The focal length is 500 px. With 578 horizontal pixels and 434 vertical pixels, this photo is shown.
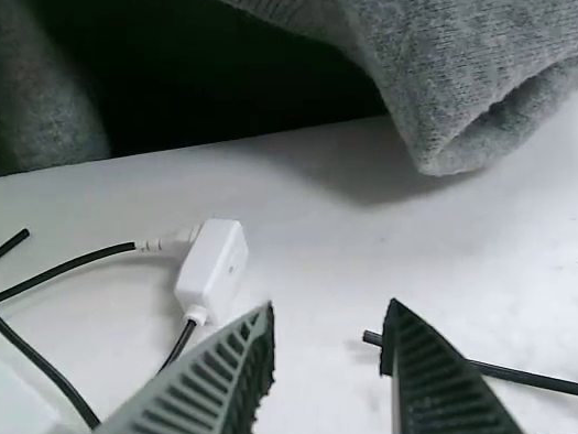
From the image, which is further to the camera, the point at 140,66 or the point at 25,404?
the point at 140,66

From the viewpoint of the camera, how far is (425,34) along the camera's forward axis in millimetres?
240

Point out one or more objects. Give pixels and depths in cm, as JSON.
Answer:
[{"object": "white plug", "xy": [211, 264], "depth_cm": 23.0}]

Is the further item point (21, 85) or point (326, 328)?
point (21, 85)

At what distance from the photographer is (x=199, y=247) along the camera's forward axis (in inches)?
9.38

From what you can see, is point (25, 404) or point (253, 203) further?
point (253, 203)

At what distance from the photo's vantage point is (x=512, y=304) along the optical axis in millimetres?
220

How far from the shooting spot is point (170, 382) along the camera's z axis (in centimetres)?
9.8

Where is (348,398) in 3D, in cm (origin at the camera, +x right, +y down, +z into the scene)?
(2.3, 7.1, 19.6)

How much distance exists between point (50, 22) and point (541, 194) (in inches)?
12.99

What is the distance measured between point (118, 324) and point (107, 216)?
7.1 centimetres

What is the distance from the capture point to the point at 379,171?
0.283m

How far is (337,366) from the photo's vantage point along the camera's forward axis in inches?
8.04

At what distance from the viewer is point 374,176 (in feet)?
0.917

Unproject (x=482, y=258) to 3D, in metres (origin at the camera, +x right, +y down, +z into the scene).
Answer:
(0.092, 0.020, 0.237)

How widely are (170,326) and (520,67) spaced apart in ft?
0.679

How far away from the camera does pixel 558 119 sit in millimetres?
310

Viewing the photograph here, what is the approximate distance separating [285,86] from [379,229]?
0.502ft
